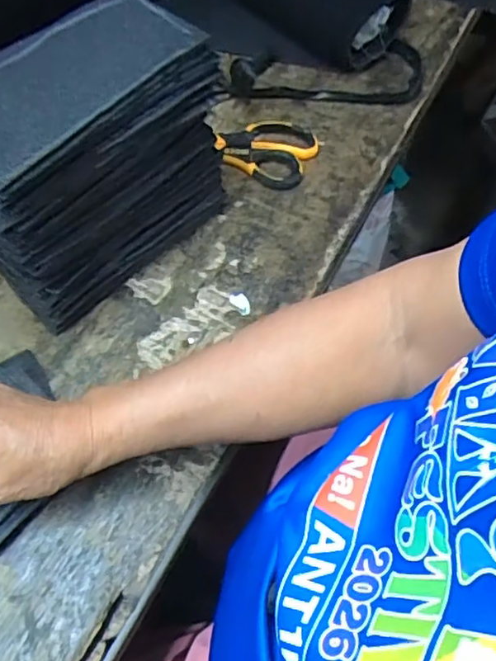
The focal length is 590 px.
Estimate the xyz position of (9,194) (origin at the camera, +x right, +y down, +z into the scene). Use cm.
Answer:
(-13.5, -7.7, 33.2)

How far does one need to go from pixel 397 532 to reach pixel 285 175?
42.2cm

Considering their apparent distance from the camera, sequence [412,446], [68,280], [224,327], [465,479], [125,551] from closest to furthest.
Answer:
[465,479], [412,446], [125,551], [68,280], [224,327]

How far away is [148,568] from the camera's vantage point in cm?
37.9

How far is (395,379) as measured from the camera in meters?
0.351

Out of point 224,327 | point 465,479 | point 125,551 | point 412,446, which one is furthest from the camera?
point 224,327

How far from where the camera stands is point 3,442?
334 mm

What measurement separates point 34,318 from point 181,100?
0.676ft

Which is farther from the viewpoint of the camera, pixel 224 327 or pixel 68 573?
pixel 224 327

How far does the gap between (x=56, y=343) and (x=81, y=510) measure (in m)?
0.139

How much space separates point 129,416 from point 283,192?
308 mm

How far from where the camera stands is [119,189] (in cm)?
43.0

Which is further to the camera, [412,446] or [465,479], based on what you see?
[412,446]

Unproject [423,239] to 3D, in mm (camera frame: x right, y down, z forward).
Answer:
(467, -239, 1623)

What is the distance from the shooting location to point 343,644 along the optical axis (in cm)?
21.4

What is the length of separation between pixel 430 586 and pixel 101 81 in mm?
343

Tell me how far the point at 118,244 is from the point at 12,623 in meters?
0.279

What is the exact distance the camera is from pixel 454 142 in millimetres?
1648

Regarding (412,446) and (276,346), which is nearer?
(412,446)

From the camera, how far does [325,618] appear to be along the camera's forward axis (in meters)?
0.227

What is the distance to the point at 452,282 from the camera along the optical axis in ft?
1.020

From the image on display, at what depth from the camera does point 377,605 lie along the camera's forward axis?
0.219 meters

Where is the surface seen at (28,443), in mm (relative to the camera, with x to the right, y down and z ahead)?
(-129, 67, 337)
